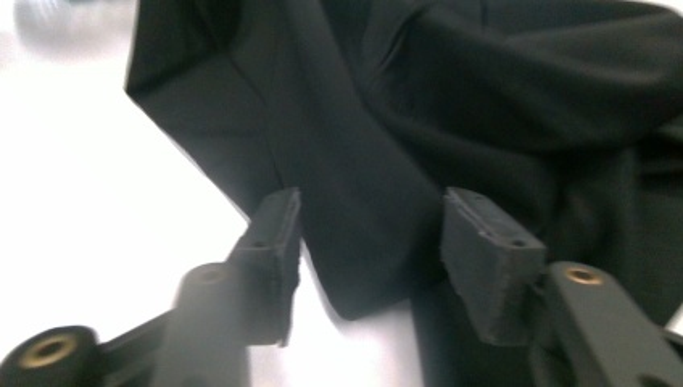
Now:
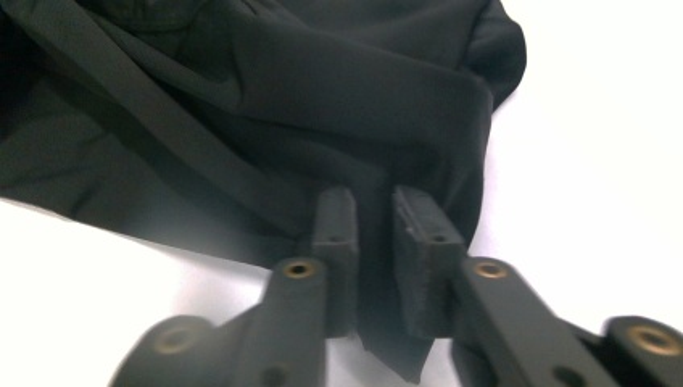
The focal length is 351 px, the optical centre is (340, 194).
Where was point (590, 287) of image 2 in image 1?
out of view
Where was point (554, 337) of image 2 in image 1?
on the gripper
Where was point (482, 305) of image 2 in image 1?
on the gripper
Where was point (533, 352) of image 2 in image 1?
on the gripper
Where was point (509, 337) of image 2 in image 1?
on the gripper
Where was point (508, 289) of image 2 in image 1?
on the gripper
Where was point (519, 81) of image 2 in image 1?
out of view
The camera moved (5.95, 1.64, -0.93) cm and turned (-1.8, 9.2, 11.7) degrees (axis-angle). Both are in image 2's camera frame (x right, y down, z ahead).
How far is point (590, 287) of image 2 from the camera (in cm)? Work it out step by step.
Match in image 1: out of view, so can't triangulate
Depth ≈ 12.0 cm
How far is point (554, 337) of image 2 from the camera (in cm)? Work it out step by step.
Match in image 1: it moves with the camera, so can't triangulate
Depth ≈ 5.2 cm
